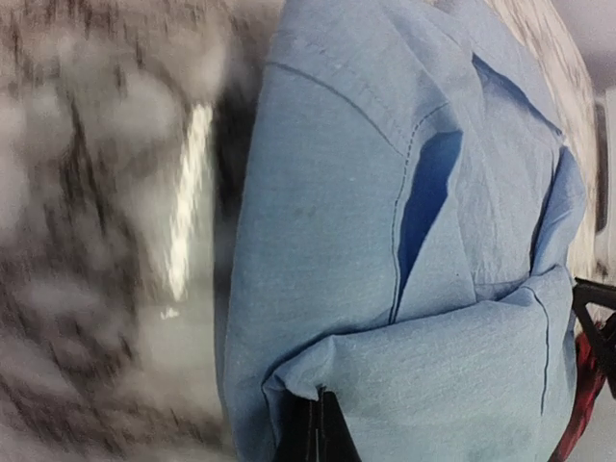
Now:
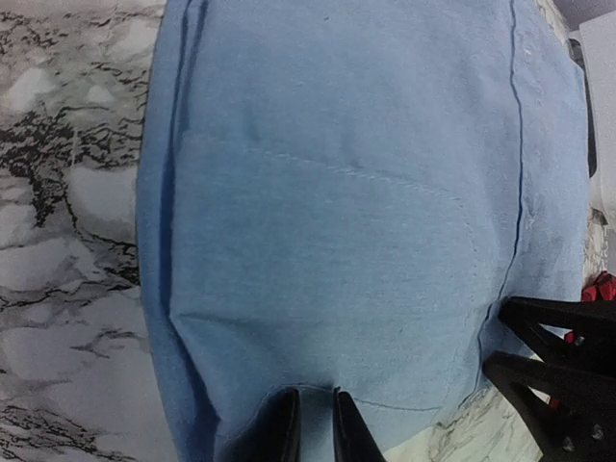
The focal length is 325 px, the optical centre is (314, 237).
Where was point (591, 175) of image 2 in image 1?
[601, 230]
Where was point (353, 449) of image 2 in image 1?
on the gripper
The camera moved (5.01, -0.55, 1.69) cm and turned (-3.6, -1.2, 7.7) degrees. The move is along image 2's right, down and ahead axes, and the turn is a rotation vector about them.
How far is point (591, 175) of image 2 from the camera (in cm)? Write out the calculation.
Match in image 1: (601, 230)
Lens distortion: too large to triangulate
Estimated depth ≈ 30.5 cm
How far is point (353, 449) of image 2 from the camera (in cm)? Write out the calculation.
Match in image 1: it moves with the camera, so can't triangulate
Estimated depth ≈ 6.1 cm
